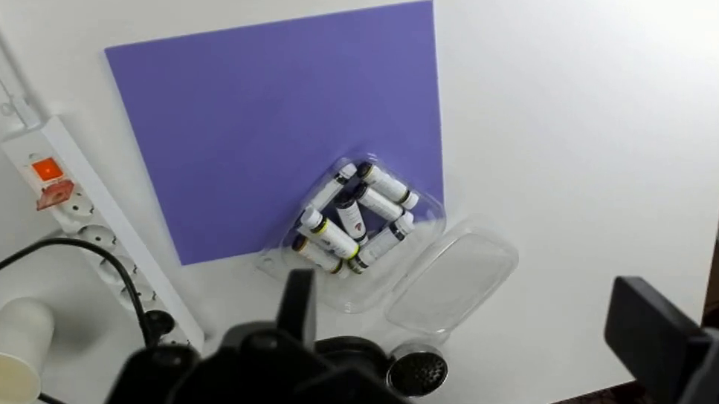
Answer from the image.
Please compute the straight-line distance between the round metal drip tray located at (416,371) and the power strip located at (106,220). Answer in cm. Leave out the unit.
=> 46.2
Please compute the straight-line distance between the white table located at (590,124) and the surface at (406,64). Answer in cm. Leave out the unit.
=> 24.6
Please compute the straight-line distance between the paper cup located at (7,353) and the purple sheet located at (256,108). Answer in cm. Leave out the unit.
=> 35.5
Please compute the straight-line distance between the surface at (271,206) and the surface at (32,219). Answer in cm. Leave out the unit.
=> 25.6
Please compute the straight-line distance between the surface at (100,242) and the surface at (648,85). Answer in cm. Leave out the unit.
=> 65.1
